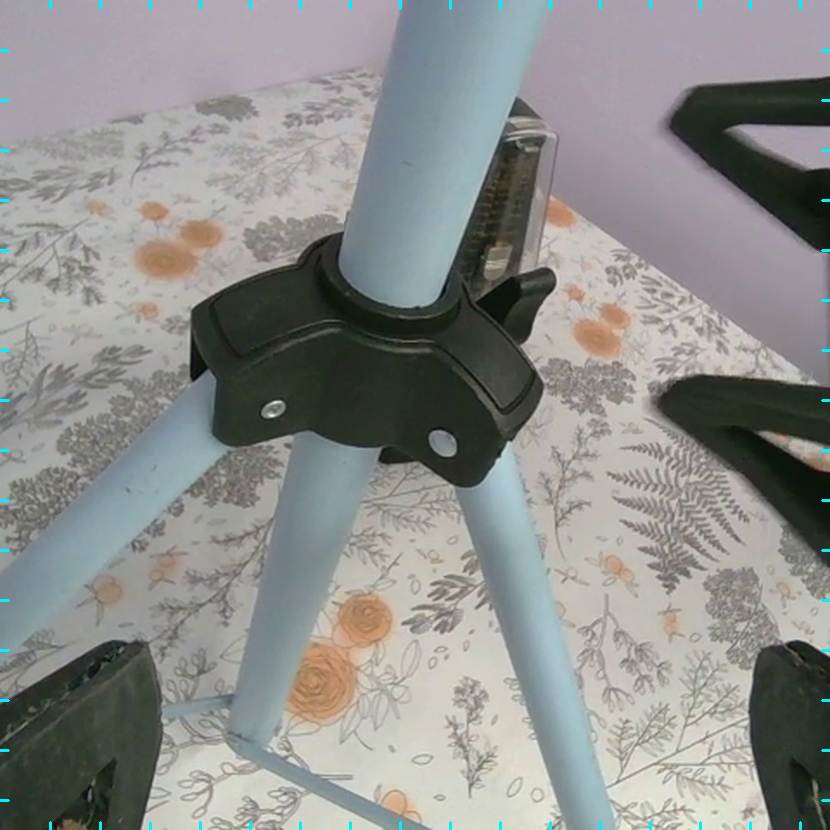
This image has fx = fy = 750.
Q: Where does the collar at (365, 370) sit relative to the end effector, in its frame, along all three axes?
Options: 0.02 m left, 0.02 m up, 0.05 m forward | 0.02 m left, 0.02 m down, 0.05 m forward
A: 0.02 m left, 0.02 m up, 0.05 m forward
